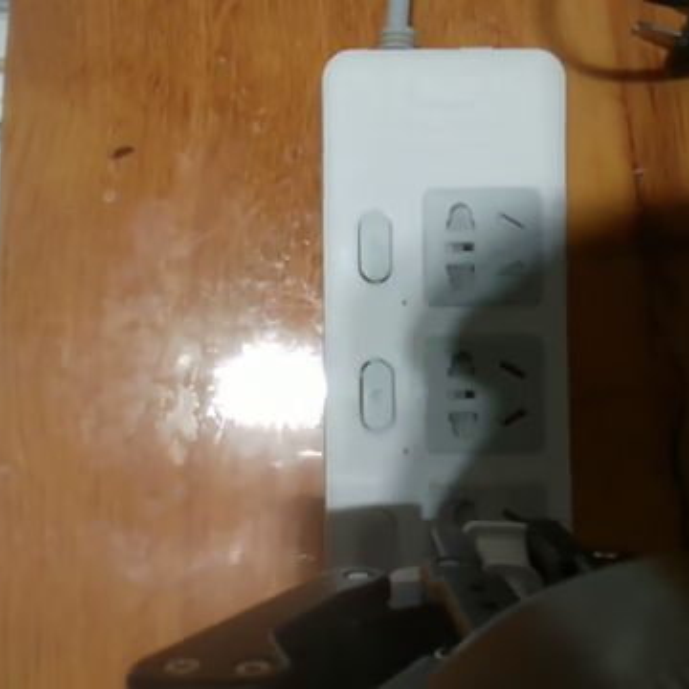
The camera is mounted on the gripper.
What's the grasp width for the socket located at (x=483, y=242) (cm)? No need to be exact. My estimate is 3 centimeters.
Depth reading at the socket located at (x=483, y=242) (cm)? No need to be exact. Its depth is about 25 centimeters.
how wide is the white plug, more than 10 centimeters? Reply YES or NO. NO
